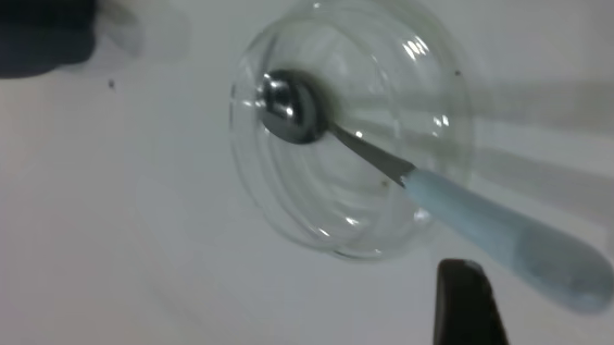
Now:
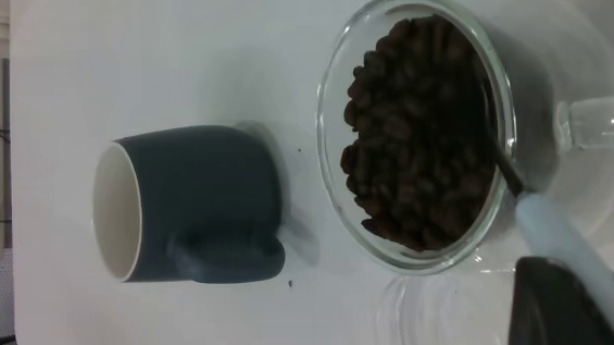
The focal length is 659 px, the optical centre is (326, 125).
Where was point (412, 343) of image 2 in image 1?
[250, 123]
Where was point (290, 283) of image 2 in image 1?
[111, 84]
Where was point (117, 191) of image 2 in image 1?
out of view
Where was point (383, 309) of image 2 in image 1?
[216, 91]
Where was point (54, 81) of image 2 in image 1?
out of view
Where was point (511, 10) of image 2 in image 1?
out of view
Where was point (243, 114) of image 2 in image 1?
out of view
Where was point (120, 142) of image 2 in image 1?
out of view
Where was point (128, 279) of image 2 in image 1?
out of view
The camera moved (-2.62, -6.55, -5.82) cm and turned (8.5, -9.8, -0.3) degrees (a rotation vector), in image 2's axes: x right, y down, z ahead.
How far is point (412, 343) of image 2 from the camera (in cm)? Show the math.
Match in image 1: (250, 123)
Lens distortion: small
With the camera's turn undone = (250, 123) rotated by (-8.5, 9.8, 0.3) degrees = (363, 221)
Parallax in y = 221 − 343 = -122 px
Pixels from centre = 221 − 125 = 96 px
Depth = (focal length × move down − pixels from centre × move ahead) / parallax = (659 × (-6.55) − 96 × (-5.82)) / (-122) = (-4316.45 − (-558.72)) / (-122) = -3757.73 / (-122) = 30.8 cm
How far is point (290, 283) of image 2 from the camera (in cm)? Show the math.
Match in image 1: (111, 84)
Lens distortion: small
With the camera's turn undone = (111, 84) rotated by (-8.5, 9.8, 0.3) degrees = (230, 181)
Parallax in y = 181 − 283 = -102 px
Pixels from centre = 181 − 125 = 56 px
Depth = (focal length × move down − pixels from centre × move ahead) / parallax = (659 × (-6.55) − 56 × (-5.82)) / (-102) = (-4316.45 − (-325.92)) / (-102) = -3990.53 / (-102) = 39.1 cm
